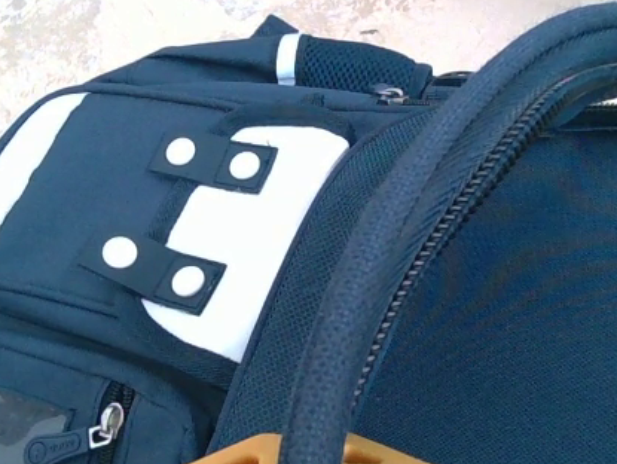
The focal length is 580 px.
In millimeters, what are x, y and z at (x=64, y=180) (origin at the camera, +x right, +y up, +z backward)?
(-120, 25, -281)

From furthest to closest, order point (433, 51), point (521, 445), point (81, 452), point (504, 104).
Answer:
1. point (433, 51)
2. point (81, 452)
3. point (521, 445)
4. point (504, 104)

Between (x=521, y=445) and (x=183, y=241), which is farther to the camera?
(x=183, y=241)

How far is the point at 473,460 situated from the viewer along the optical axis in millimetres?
165

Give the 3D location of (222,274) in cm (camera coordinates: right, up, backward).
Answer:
(-3.6, -1.8, -23.9)

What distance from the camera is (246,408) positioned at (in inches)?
7.97

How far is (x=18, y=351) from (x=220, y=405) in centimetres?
9.9

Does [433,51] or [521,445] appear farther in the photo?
[433,51]

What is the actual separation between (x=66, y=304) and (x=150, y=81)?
0.147 m

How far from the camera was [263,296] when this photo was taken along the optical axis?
0.748ft

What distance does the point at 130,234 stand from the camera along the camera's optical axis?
25.4cm

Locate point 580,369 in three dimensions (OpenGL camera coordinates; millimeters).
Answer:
(80, -40, -170)

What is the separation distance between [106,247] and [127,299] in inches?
1.05

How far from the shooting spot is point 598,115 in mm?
202

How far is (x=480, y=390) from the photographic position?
17.6 cm

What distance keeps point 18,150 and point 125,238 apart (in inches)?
3.83

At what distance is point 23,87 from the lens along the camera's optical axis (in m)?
0.433

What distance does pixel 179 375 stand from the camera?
228 mm

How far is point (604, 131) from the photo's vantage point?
0.203 meters

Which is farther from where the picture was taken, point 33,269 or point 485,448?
point 33,269

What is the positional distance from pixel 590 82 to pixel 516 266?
0.108 metres

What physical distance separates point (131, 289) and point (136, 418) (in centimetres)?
5.2

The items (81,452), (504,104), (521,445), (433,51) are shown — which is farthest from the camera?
(433,51)
